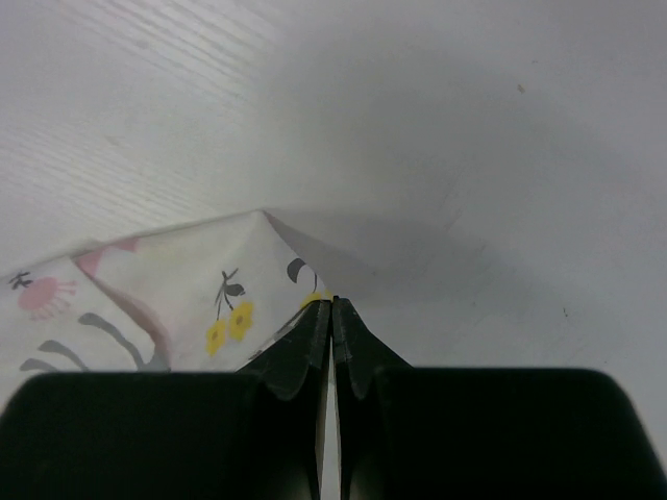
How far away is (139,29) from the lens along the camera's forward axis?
15.2 centimetres

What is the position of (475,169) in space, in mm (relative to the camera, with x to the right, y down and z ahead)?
(66, -36, 185)

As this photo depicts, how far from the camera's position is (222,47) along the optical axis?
15.7 cm

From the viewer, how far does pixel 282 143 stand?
0.172m

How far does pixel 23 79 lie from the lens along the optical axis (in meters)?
0.154

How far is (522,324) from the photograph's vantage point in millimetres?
218

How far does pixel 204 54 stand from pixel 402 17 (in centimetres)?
7.9

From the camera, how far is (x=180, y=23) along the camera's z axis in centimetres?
15.3

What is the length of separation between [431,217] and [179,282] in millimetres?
120

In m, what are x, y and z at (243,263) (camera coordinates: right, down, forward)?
(-0.039, 0.007, 0.188)

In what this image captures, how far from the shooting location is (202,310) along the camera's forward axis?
19.2 cm

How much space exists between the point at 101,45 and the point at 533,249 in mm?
208

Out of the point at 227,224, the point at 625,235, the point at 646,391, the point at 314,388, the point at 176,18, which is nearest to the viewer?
the point at 314,388

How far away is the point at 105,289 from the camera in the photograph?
0.185 m

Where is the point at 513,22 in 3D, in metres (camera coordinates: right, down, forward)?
(0.074, -0.091, 0.164)

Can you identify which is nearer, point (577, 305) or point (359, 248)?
point (359, 248)

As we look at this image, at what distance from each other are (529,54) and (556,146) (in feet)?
0.139

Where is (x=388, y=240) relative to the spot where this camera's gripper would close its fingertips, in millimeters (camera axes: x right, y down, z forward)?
(27, -25, 44)

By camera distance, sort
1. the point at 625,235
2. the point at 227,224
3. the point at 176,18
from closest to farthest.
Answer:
the point at 176,18, the point at 227,224, the point at 625,235

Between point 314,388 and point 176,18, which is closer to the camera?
point 314,388

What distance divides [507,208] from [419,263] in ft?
0.158

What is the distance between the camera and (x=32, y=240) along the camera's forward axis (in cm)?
17.6

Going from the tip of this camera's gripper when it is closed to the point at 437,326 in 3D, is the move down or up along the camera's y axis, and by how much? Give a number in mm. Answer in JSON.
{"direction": "down", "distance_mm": 20}

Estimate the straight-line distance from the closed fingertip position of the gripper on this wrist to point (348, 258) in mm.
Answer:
49

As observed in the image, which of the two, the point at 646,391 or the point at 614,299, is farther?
the point at 646,391

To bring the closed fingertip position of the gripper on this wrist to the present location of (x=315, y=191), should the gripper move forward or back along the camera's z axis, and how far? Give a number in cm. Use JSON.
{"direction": "forward", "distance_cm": 3.2}

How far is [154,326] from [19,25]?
0.130 m
